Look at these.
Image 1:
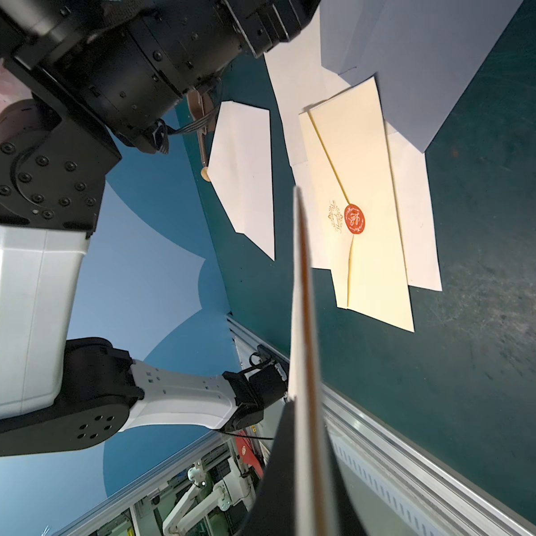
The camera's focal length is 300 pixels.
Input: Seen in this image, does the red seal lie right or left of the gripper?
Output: Right
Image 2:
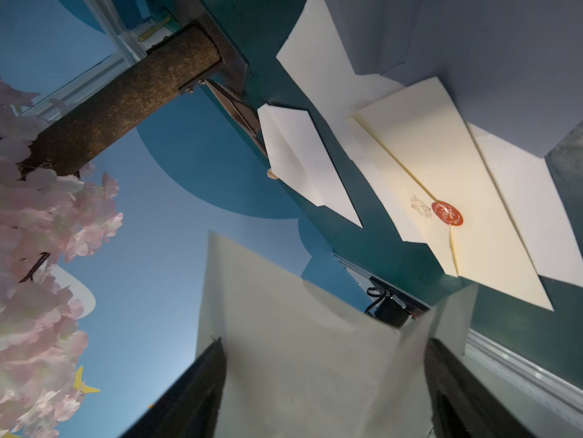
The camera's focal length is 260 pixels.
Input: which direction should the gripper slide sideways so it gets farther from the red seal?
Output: Left
